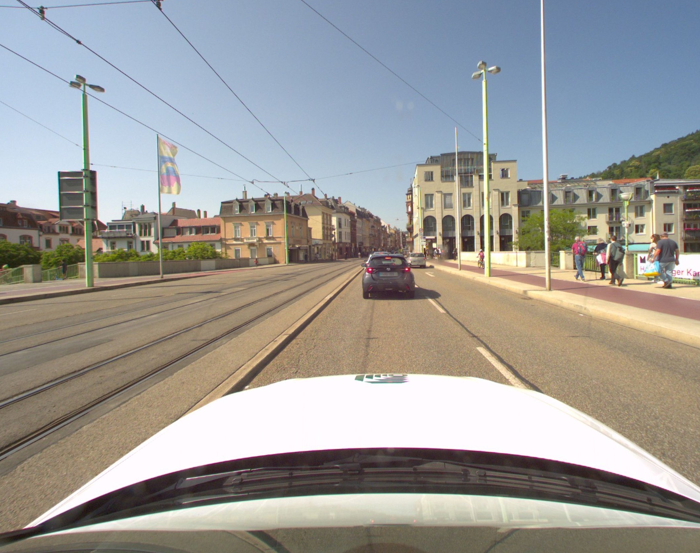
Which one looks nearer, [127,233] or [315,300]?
[315,300]

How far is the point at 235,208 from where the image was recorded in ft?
178

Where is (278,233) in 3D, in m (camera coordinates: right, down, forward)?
(-11.41, -6.96, 53.10)

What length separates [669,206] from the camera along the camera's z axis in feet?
135

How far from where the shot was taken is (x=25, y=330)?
738cm

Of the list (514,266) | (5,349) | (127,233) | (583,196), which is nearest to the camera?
(5,349)

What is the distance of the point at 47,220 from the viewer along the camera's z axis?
268ft

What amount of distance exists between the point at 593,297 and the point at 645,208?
50.5 metres

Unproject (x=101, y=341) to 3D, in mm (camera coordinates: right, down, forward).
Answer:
(-4311, 1093, 6136)

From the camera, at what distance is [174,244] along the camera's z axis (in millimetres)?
57281

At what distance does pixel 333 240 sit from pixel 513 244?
45838 mm

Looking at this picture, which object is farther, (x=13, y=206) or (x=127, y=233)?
(x=13, y=206)

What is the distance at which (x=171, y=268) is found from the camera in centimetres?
3100

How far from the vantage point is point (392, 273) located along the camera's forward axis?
10.4 metres

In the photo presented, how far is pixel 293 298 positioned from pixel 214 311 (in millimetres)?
2653

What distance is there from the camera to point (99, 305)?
11794mm

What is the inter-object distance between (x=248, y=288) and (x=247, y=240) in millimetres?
41069

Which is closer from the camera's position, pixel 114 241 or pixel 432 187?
pixel 432 187

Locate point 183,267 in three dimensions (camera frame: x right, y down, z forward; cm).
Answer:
(-1585, -98, 3251)

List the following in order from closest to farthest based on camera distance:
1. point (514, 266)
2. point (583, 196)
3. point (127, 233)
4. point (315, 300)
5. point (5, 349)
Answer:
point (5, 349) → point (315, 300) → point (514, 266) → point (583, 196) → point (127, 233)

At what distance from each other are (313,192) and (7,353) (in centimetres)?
7352

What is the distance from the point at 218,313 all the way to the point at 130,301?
6108 millimetres

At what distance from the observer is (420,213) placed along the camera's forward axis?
158 feet
